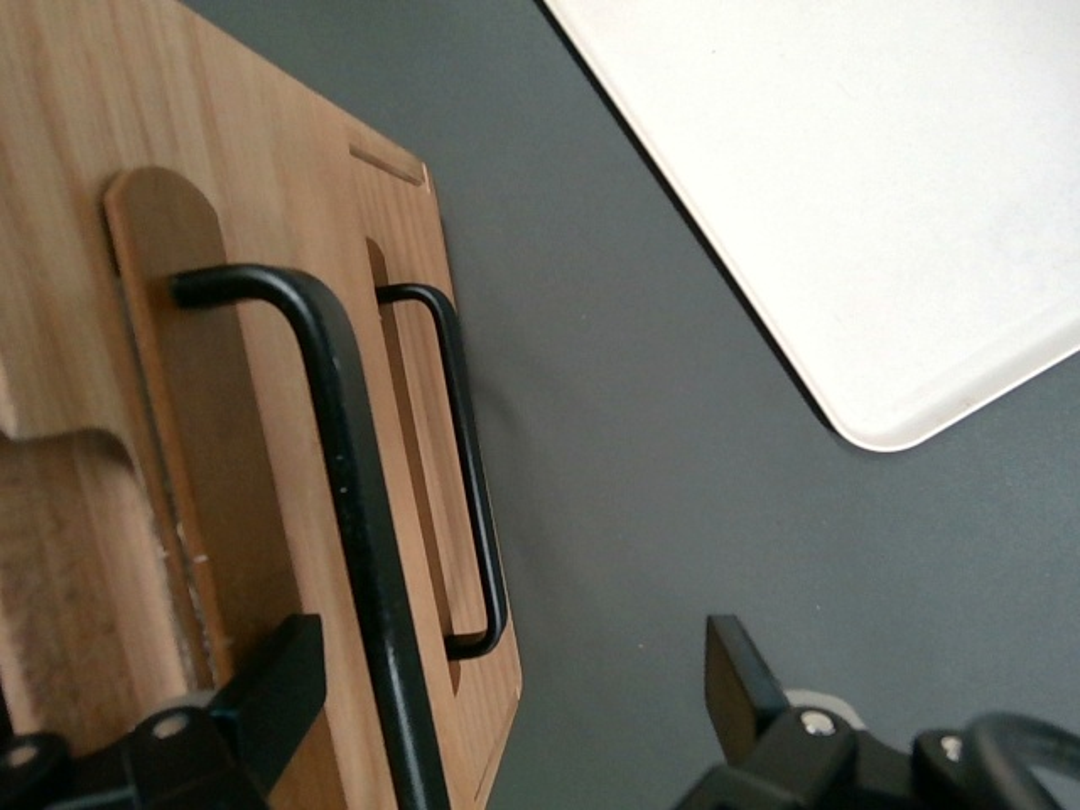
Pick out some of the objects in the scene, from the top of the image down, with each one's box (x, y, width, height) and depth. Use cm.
white tray: [547, 0, 533, 451], 35.6 cm
wooden cabinet: [0, 0, 520, 810], 12.8 cm

